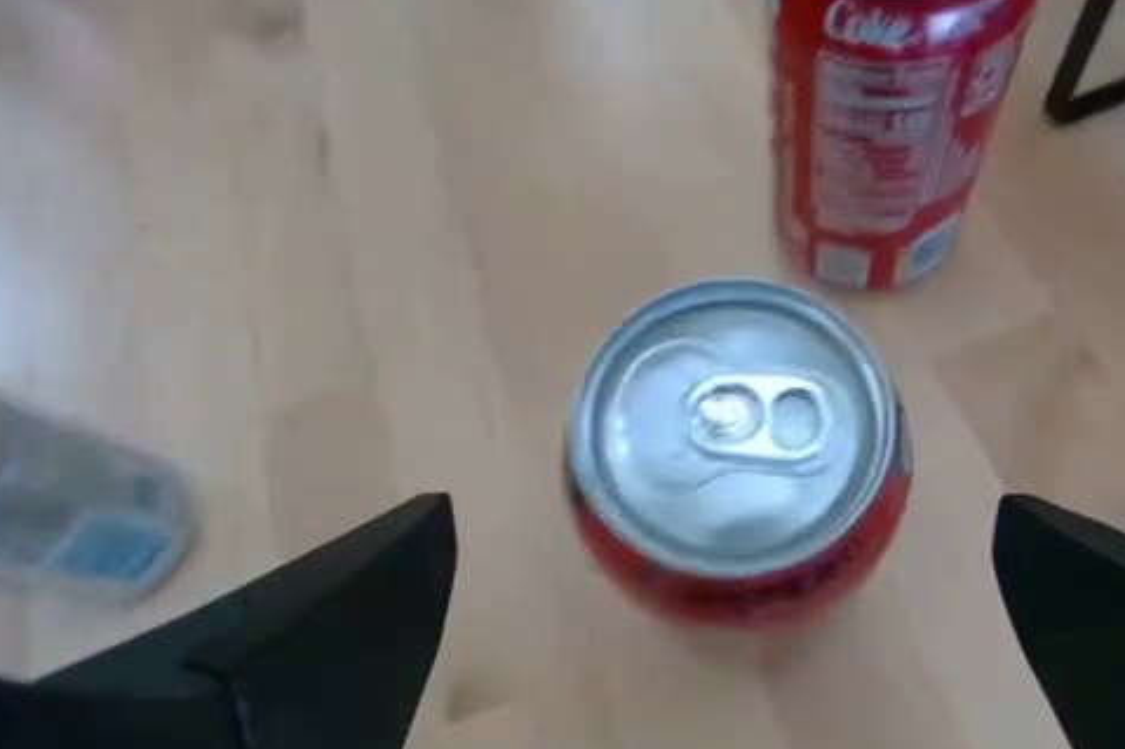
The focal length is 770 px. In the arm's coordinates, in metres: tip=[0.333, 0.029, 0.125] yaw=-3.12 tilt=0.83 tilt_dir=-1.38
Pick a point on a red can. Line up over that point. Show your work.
Red can: pixel (736, 447)
Spot straight below the gripper: (742, 574)
Error right in the image: about 0.000 m
Error up in the image: about 0.021 m
Image right, in the arm's axes = (cos(yaw), sin(yaw)) = (cos(-3.12), sin(-3.12)) = (-1.000, -0.022)
Image up, in the arm's axes = (-sin(yaw), cos(yaw)) = (0.022, -1.000)
Move = error right * image right + error up * image up = 0.000 * (-1.000, -0.022) + 0.021 * (0.022, -1.000) = (0.000, -0.021) m
Goal = tip + move = (0.333, 0.029) + (0.000, -0.021) = (0.333, 0.008) m
Length of the move = sqrt(0.000^2 + (-0.021)^2) = 0.021 m
Lined up already (within 0.02 m)? 0.021 >= 0.02, so no
